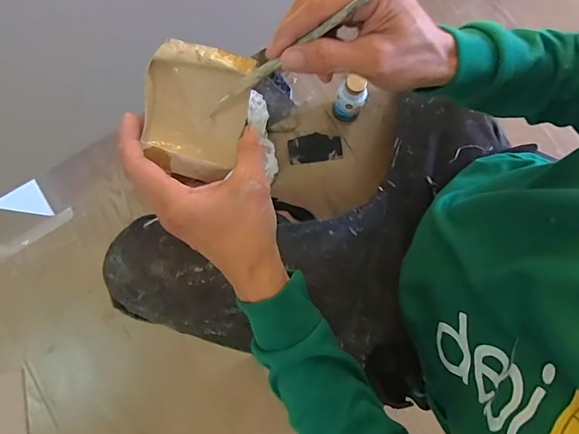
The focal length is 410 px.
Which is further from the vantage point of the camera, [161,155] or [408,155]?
[408,155]

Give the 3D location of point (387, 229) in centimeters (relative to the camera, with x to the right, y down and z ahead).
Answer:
(13.5, 1.5, 56.0)

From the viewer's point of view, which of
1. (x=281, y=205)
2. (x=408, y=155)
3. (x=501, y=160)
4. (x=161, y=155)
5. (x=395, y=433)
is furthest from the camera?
(x=281, y=205)

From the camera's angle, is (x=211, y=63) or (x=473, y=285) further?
(x=473, y=285)

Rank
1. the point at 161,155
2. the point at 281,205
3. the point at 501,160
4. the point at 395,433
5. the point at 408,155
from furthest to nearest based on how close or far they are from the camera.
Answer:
the point at 281,205, the point at 408,155, the point at 501,160, the point at 395,433, the point at 161,155

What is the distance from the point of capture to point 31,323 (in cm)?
88.9

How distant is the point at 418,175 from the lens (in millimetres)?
613

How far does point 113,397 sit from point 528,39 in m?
0.932

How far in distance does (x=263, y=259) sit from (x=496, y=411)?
0.201 m

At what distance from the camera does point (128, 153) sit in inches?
11.39

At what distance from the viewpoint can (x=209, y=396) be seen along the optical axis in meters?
0.869

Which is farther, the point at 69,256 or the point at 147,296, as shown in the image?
the point at 69,256

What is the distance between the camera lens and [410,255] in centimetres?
49.7

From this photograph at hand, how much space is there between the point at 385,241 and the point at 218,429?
1.843ft

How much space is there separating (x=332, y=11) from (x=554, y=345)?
254 mm

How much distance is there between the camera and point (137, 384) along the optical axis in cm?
86.6

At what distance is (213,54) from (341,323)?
1.060 feet

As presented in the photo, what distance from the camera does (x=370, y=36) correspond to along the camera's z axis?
0.828ft

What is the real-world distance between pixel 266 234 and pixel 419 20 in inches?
7.14

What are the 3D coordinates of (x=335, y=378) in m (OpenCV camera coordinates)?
(0.038, 0.128, 0.341)

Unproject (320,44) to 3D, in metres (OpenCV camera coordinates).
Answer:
(0.021, -0.113, 0.256)

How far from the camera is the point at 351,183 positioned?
2.952 ft

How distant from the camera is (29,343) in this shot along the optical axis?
88.8 centimetres
